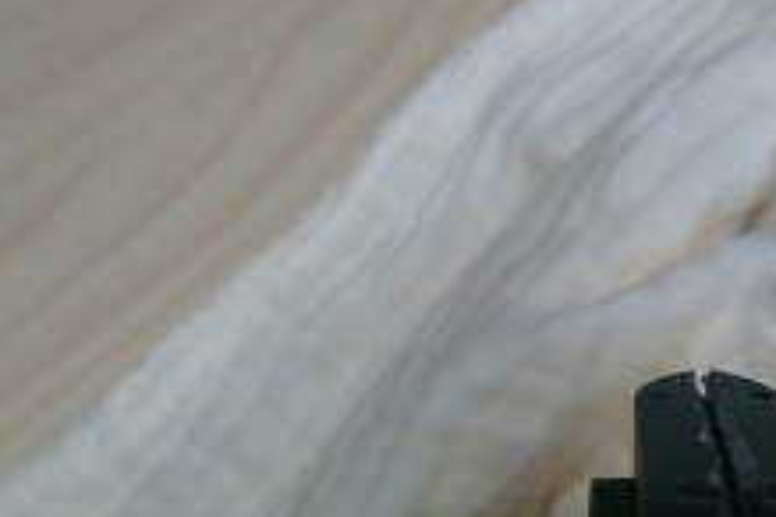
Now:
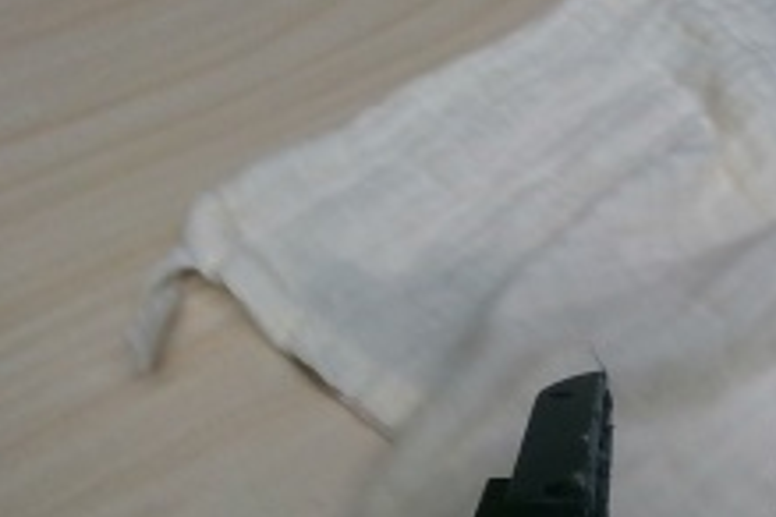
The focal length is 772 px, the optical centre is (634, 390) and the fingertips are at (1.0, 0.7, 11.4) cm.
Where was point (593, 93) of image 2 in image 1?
[430, 282]
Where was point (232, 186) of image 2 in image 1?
out of view
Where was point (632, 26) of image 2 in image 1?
[462, 170]
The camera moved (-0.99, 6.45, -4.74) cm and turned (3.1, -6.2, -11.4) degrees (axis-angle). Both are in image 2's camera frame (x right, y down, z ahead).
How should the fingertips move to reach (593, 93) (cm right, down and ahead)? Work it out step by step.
In image 1: (430, 282)
Lens distortion: small
Without the rotation = (430, 282) rotated by (-3.1, 6.2, 11.4) degrees = (538, 297)
Shift in y = 297 - 93 = 204 px
Pixels from centre = 297 - 390 = -93 px
Depth = (focal length · move down - pixels from centre · move ahead) / shift = (772 · 6.45 - (-93) · (-4.74)) / 204 = (4979.4 - 440.82) / 204 = 4538.58 / 204 = 22.2 cm
Right of the camera = (x - centre x) · depth / focal length = (593 - 634) · 22.2 / 772 = -1.2 cm
Down from the camera = (y - centre y) · depth / focal length = (93 - 390) · 22.2 / 772 = -8.5 cm
Offset = (right, down, depth) - fingertips = (-1.2, -8.5, 22.2) - (1.0, 0.7, 11.4) = (-2.2, -9.2, 10.8) cm
Between the fingers? no
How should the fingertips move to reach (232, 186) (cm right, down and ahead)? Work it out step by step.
In image 1: out of view, so can't triangulate
Depth by eye ≈ 19.1 cm
Right of the camera = (x - centre x) · depth / focal length = (232 - 634) · 19.1 / 772 = -9.9 cm
Down from the camera = (y - centre y) · depth / focal length = (186 - 390) · 19.1 / 772 = -5.0 cm
Offset = (right, down, depth) - fingertips = (-9.9, -5.0, 19.1) - (1.0, 0.7, 11.4) = (-10.9, -5.7, 7.7) cm
Between the fingers? no
